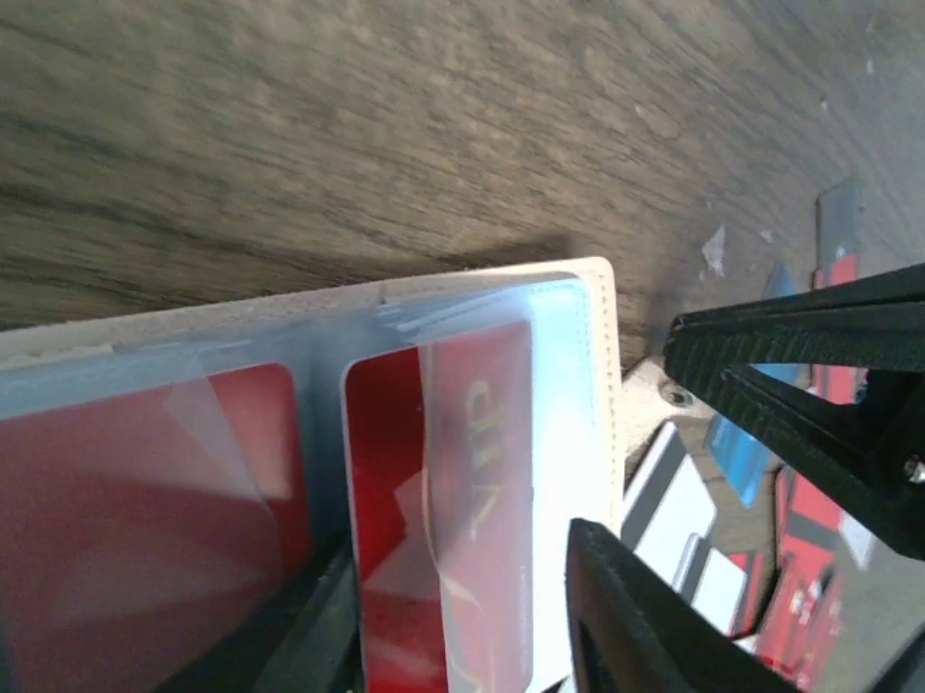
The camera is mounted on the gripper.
Distance from the fingertips to the beige card holder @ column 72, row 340: 3 inches.
Distance from the fingertips to the red VIP card @ column 155, row 513: 2 inches.
